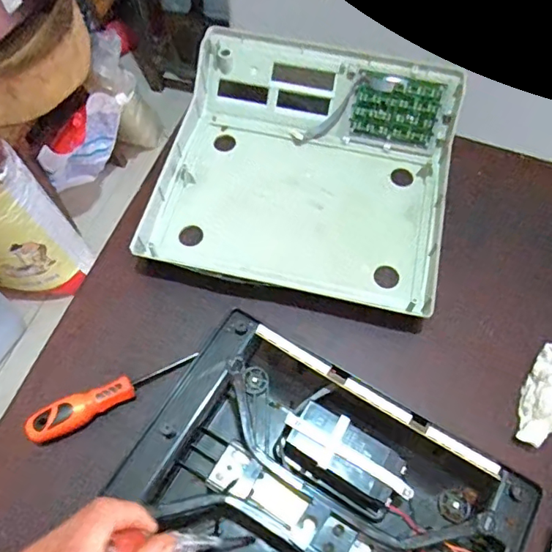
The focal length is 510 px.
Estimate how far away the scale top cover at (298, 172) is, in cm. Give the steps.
Edges: (166, 157), (445, 208)
Actual span parallel to the image plane ≈ 35.7 cm
Span in the image = √((445 − 166)² + (208 − 157)²) = 284 px
Depth = focal length × actual span ÷ span in the image = 510 × 35.7 ÷ 284 = 64.1 cm
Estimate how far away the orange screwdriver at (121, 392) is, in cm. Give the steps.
Edges: (27, 437), (198, 352)
Actual span parallel to the image plane ≈ 19.6 cm
Span in the image = √((198 − 27)² + (437 − 352)²) = 191 px
Depth = focal length × actual span ÷ span in the image = 510 × 19.6 ÷ 191 = 52.3 cm
